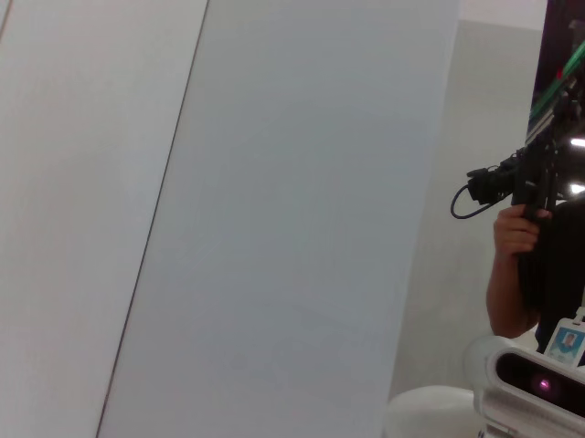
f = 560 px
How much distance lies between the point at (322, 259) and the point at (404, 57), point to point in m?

approx 0.329 metres

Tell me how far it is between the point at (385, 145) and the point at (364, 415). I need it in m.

It's about 0.380 metres.

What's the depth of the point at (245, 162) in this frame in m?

Close to 0.826 metres.

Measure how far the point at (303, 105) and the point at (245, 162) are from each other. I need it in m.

approx 0.124 metres

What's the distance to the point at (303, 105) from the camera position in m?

It's roughly 0.835 metres from the lens.

